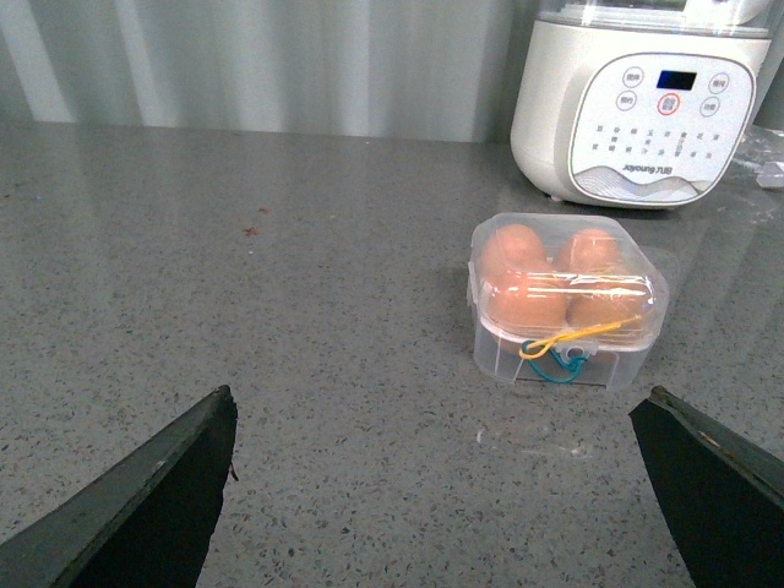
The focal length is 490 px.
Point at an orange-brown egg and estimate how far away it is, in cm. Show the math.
Position in the image: (527, 303)
Endpoints: (489, 298), (566, 298)
Size in the image = 566 - 489 = 77 px
Actual size ≈ 3.9 cm
Distance from the camera = focal length × actual size / size in the image = 490 × 3.9 / 77 = 24.8 cm
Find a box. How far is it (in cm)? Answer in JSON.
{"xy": [567, 294], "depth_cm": 24.9}
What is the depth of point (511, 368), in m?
0.27
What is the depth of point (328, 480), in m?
0.21
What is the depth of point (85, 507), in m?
0.07
